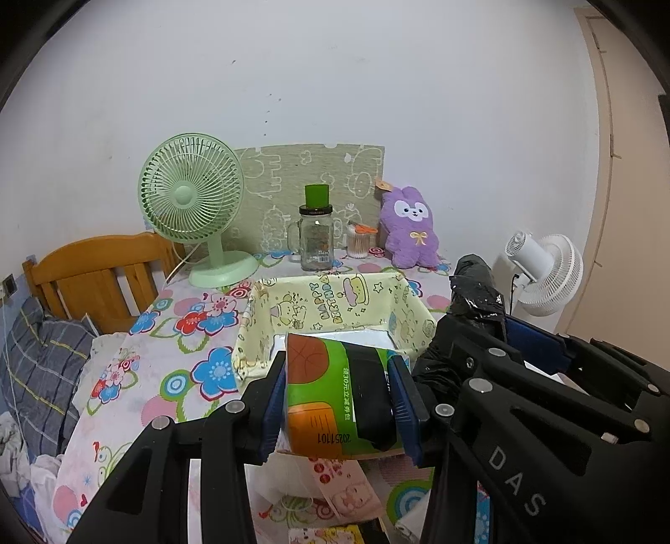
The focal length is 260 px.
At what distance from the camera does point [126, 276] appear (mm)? 608 mm
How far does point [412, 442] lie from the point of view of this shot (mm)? 66 mm
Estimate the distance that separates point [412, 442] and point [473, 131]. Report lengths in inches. 31.7 in
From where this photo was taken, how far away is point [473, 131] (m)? 0.563 m
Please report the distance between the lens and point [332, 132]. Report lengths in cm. 54.5 cm
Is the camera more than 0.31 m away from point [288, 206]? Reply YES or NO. YES
